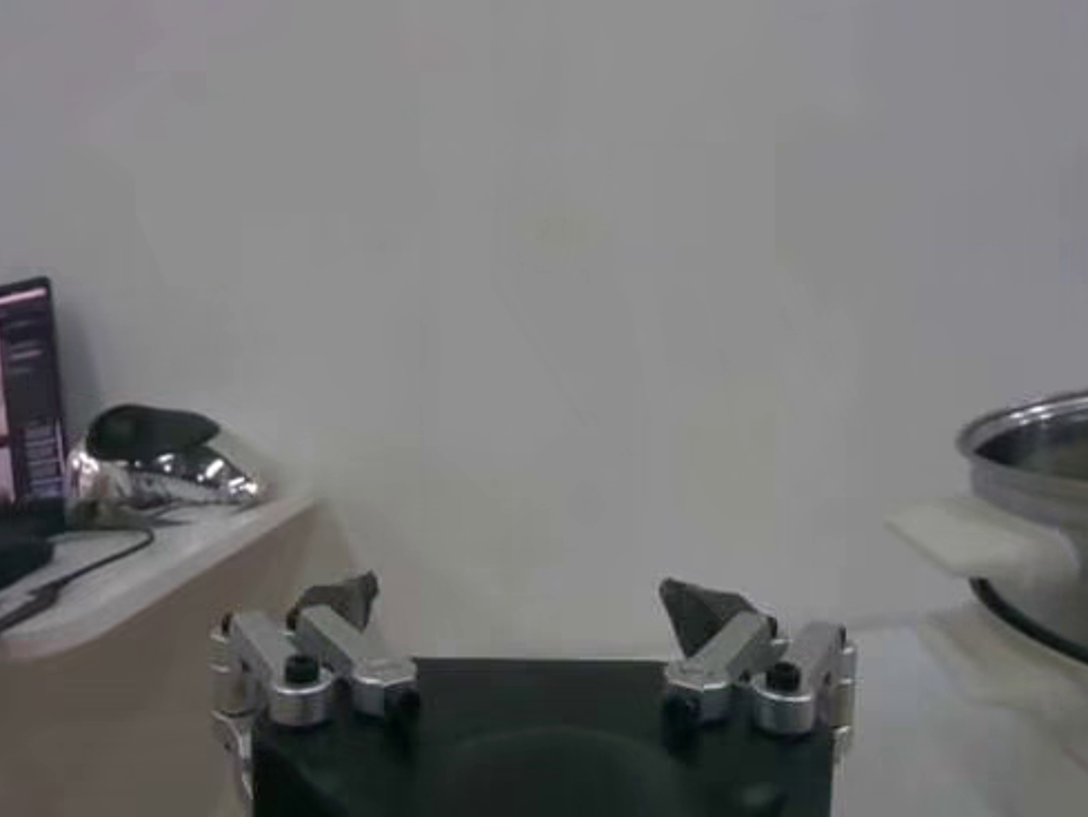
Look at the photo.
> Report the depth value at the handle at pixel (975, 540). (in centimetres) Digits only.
31.1
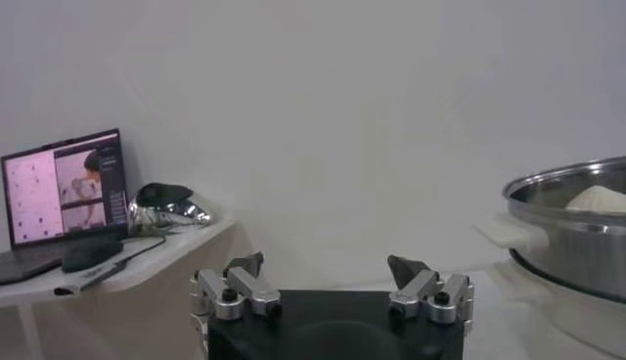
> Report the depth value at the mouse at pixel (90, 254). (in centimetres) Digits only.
52.4
